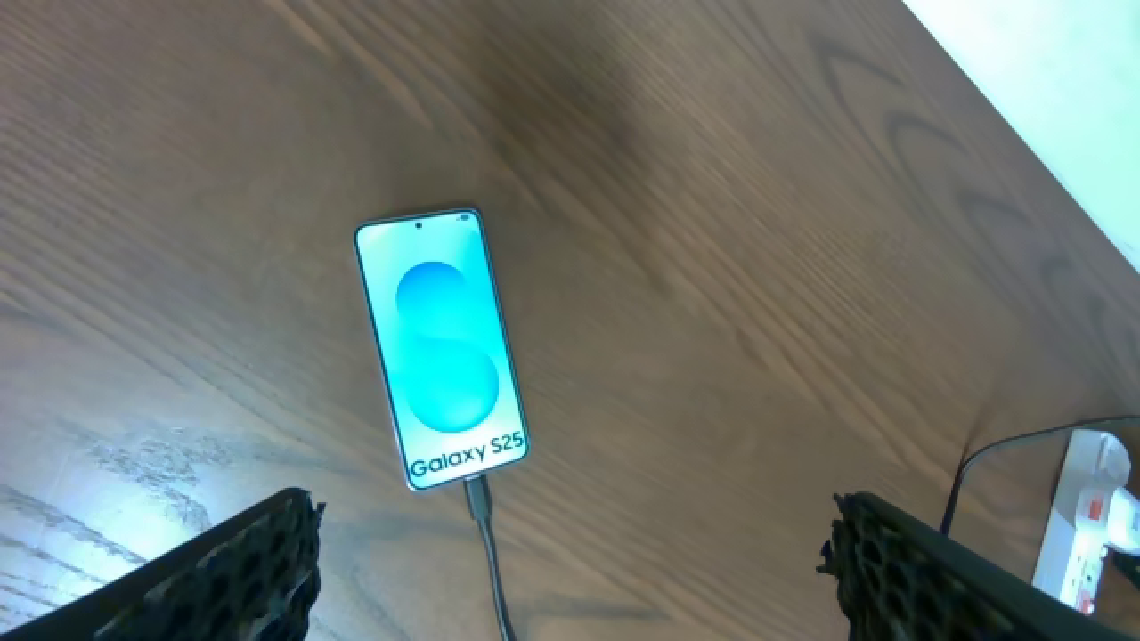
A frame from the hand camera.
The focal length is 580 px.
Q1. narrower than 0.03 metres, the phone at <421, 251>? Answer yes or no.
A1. No.

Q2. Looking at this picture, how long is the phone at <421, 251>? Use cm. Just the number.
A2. 14.5

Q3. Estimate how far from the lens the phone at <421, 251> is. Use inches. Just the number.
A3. 12.2

